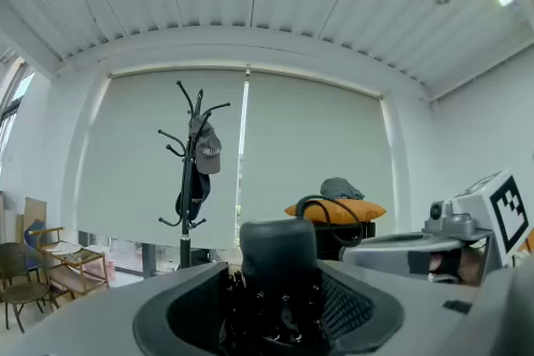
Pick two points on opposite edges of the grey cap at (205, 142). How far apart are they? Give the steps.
Real span ≈ 27.8 cm
Edges: (200, 115), (212, 173)
Span in pixels = sqrt((212 - 200)^2 + (173 - 115)^2) = 59 px
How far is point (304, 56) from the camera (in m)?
1.435
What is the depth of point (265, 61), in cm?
139.2
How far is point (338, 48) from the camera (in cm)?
144.6
